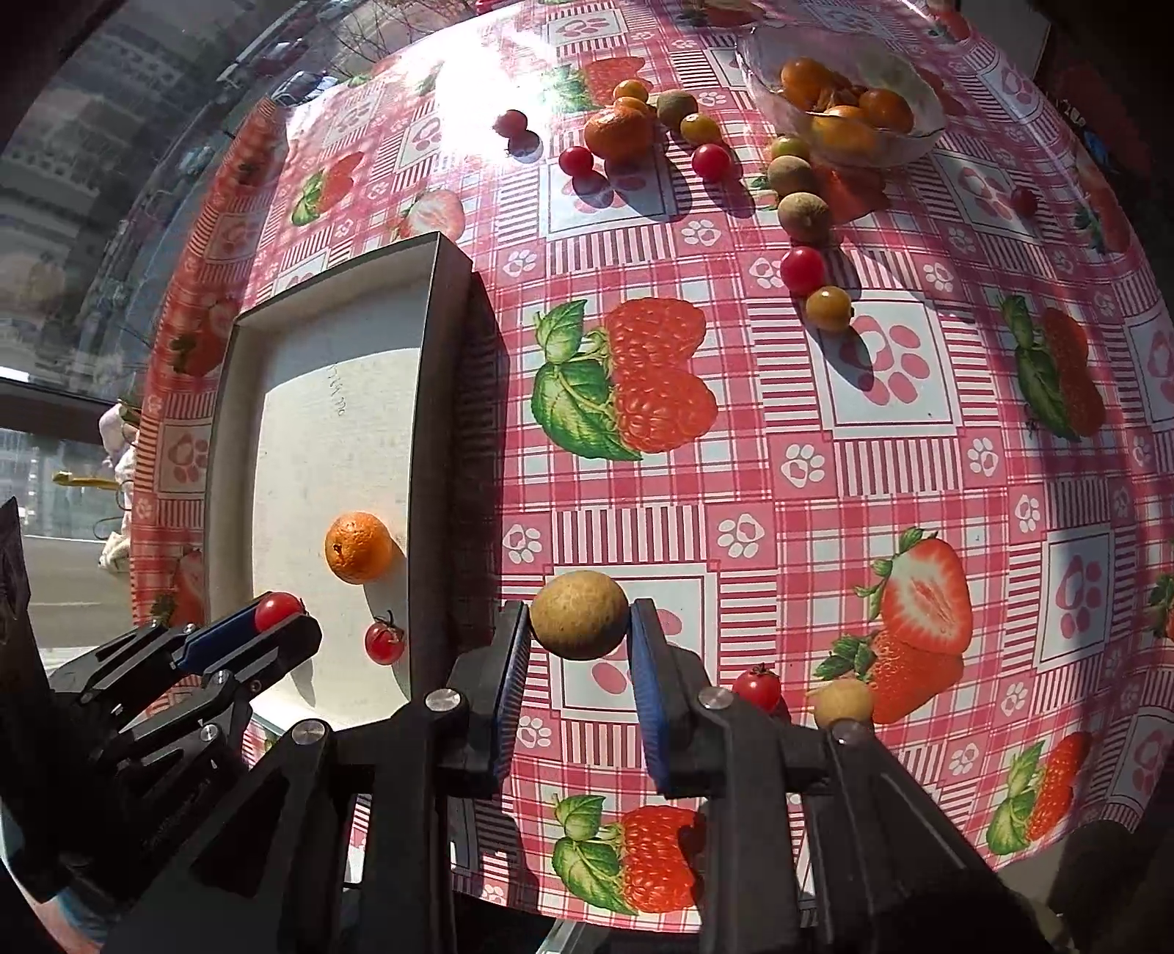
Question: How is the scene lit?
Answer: Bright sunlight lights the table, leaving strong glare near the top and dark shadows beside the objects.

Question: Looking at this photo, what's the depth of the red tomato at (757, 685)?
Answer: About 15.5cm

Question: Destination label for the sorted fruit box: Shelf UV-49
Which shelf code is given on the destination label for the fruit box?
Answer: The destination label gives shelf UV-49.

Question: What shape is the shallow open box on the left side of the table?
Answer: The open box is rectangular.

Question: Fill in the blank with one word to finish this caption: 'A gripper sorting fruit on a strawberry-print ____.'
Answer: Tablecloth

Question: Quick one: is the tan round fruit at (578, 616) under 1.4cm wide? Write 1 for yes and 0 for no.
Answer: 0

